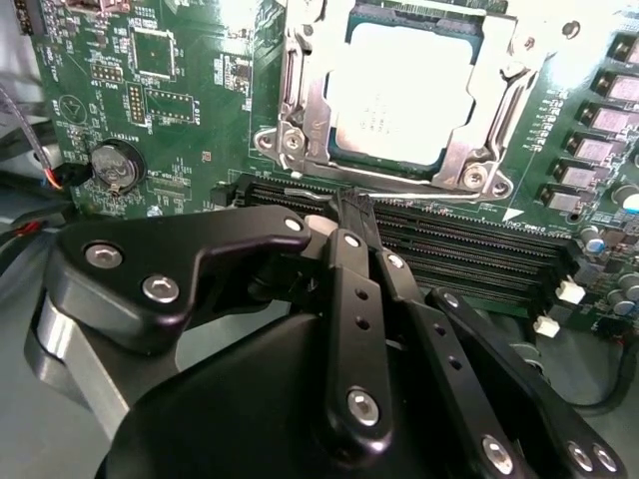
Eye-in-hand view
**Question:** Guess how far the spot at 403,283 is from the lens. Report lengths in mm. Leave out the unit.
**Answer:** 115

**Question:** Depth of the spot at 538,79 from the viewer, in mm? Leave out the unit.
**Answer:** 129

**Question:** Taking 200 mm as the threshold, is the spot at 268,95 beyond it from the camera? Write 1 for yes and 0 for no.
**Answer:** 0

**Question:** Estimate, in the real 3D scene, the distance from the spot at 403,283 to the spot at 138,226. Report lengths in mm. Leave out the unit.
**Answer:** 72

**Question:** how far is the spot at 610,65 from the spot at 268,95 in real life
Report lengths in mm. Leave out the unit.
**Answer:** 114

